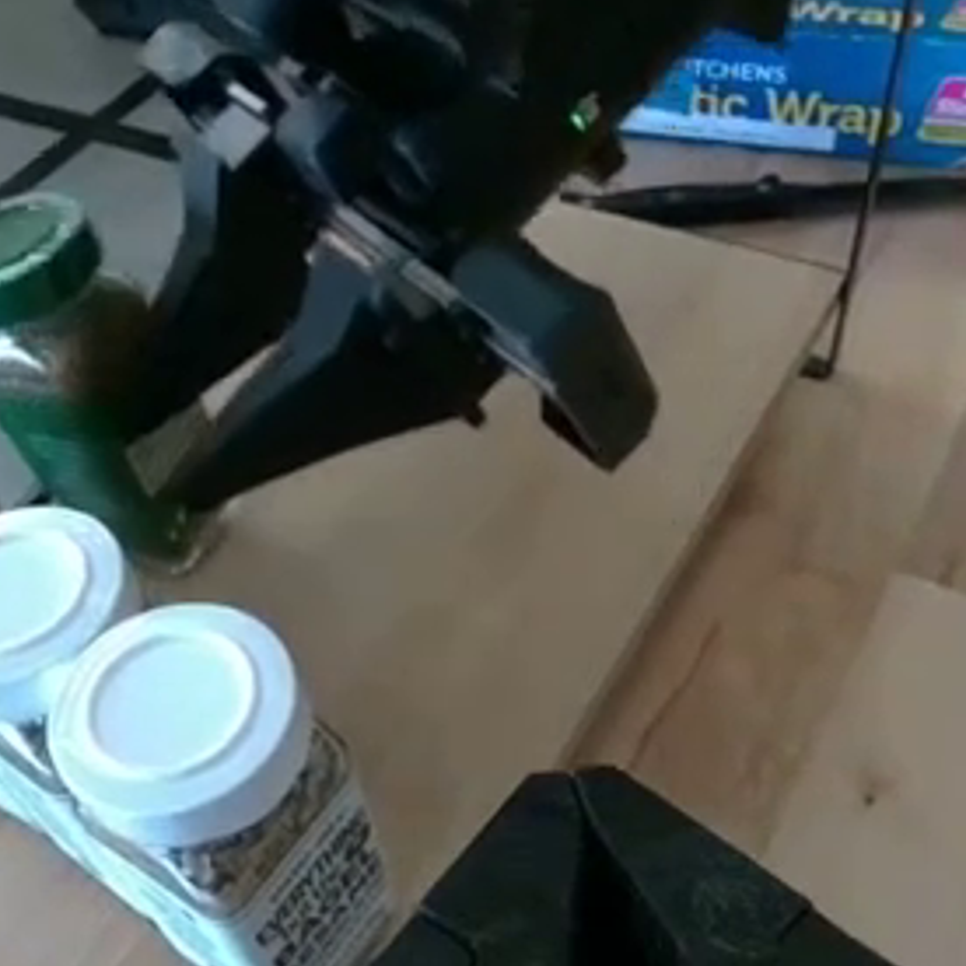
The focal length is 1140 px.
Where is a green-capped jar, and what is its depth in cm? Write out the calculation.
Pixel: (54, 316)
Edge pixels: (5, 432), (146, 355)
Apparent size = sqrt((146 - 5)**2 + (432 - 355)**2) = 161 px
Real size ~ 4.3 cm
Distance from the camera = focal length * real size / apparent size = 1140 * 4.3 / 161 = 30.4 cm
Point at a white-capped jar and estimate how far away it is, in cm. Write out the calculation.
Pixel: (204, 768)
Edge pixels: (134, 866), (340, 740)
Apparent size = sqrt((340 - 134)**2 + (866 - 740)**2) = 241 px
Real size ~ 4.4 cm
Distance from the camera = focal length * real size / apparent size = 1140 * 4.4 / 241 = 20.8 cm
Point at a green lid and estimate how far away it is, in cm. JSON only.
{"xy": [15, 253], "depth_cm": 28.0}
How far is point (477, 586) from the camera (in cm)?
34.6
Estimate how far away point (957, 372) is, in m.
0.44
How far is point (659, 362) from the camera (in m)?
0.40
